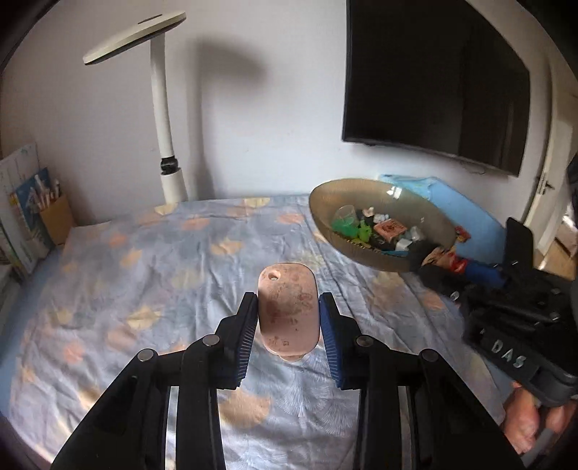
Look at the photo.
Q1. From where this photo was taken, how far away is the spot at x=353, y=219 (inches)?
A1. It's about 14.9 inches away.

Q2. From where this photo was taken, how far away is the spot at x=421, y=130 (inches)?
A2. It's about 15.0 inches away.

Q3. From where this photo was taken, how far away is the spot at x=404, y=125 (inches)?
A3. It's about 14.6 inches away.

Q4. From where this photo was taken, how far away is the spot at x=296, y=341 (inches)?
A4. It's about 4.2 inches away.

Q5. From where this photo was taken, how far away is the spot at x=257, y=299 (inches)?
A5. It's about 4.6 inches away.

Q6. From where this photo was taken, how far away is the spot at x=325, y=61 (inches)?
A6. It's about 13.8 inches away.

